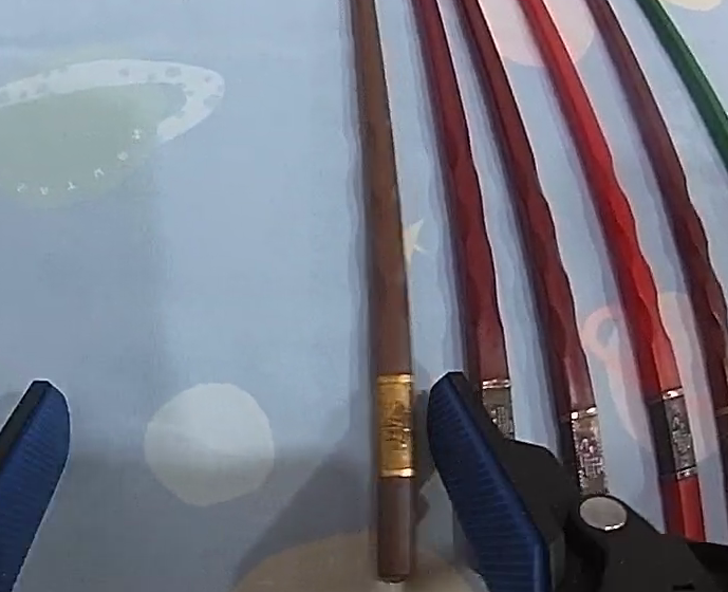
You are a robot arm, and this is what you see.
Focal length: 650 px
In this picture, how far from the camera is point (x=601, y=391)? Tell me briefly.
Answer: Its depth is about 137 mm.
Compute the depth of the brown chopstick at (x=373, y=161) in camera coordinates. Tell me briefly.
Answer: Its depth is about 146 mm.
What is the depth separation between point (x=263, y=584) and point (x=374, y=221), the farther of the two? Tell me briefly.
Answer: Point (x=374, y=221) is 28 mm farther back.
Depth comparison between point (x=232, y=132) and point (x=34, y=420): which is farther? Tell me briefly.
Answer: Point (x=232, y=132).
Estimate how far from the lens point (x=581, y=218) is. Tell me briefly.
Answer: It's about 151 mm away.
